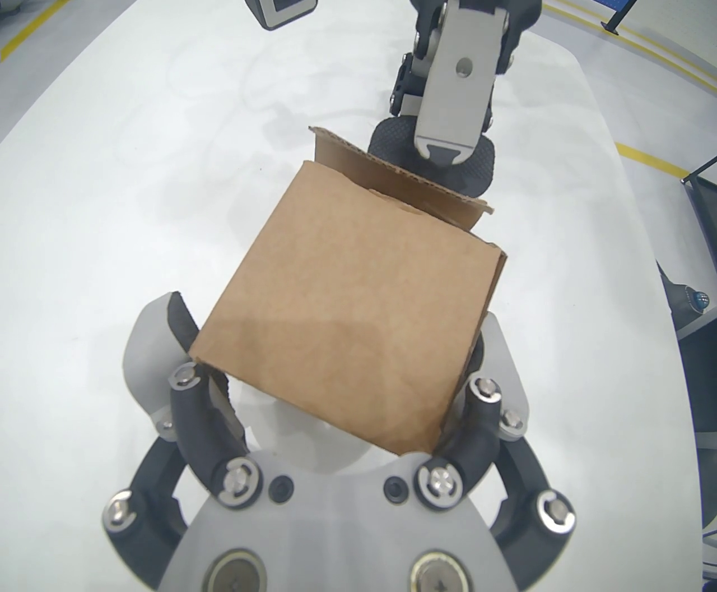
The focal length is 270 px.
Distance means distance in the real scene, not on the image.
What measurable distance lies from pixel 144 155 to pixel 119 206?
0.05 metres

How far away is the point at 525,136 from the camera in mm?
276

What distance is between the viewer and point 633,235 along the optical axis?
256 millimetres

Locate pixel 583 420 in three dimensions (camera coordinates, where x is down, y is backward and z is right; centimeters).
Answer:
(8.3, -17.7, 16.9)

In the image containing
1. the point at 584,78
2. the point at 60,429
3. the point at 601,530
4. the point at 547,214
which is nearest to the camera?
the point at 60,429

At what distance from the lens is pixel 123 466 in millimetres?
127

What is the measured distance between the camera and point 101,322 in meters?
0.15

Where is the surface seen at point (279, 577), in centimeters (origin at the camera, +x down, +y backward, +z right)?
(4.9, -4.4, -1.1)

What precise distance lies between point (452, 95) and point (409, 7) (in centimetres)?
40.7

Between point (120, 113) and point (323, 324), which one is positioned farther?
point (120, 113)

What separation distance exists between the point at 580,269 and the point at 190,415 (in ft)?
0.98

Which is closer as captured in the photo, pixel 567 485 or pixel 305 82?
pixel 567 485

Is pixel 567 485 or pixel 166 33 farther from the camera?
pixel 166 33

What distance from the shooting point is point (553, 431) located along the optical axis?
170mm

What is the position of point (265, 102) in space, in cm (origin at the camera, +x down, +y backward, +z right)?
(-17.4, -22.8, -6.8)

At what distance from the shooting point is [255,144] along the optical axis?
0.691 feet

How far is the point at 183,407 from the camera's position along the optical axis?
0.07m

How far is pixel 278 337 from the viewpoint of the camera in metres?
0.09

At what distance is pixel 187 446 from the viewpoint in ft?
0.21

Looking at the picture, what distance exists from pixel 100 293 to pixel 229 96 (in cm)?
19.4

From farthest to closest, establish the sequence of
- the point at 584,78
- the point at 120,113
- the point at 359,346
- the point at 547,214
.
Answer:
the point at 584,78 → the point at 547,214 → the point at 120,113 → the point at 359,346

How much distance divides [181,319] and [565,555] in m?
0.25
